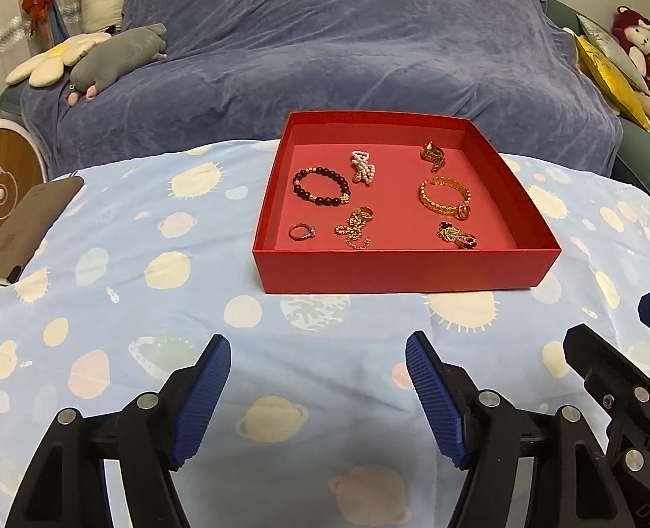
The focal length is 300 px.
> distance from the red tray at (404,270) to the planet-print cloth at (121,314)?
23.0 cm
> The planet-print cloth at (121,314): less than 10 cm from camera?
No
> Of point (148,480) and point (423,258), which sits deeper in the scene?
Point (423,258)
> How far is the red tray at (404,270) from where the picture was taken?
20.9 cm
> So how far away from us is point (334,323) in this picture?
21.6 cm
